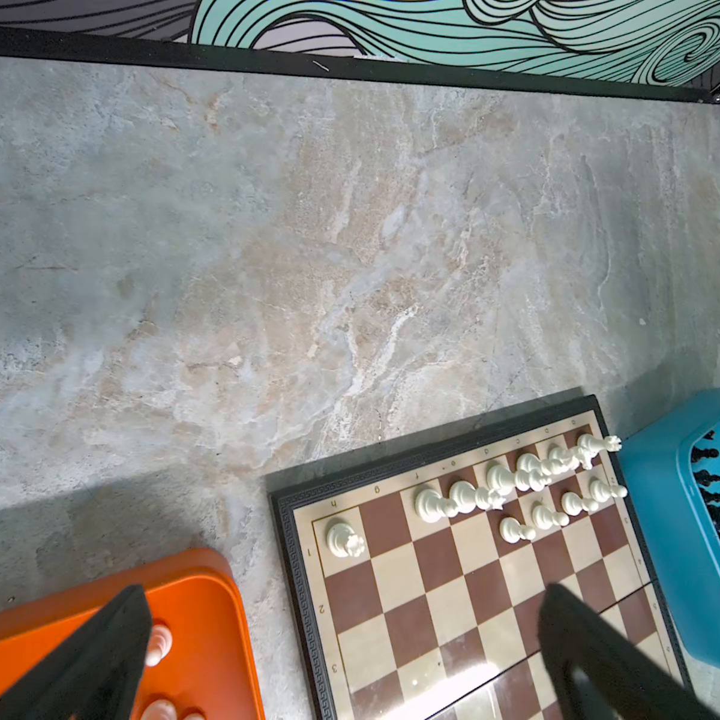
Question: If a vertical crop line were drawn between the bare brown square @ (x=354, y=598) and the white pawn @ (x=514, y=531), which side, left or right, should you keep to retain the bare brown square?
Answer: left

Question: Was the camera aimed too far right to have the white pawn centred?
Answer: no

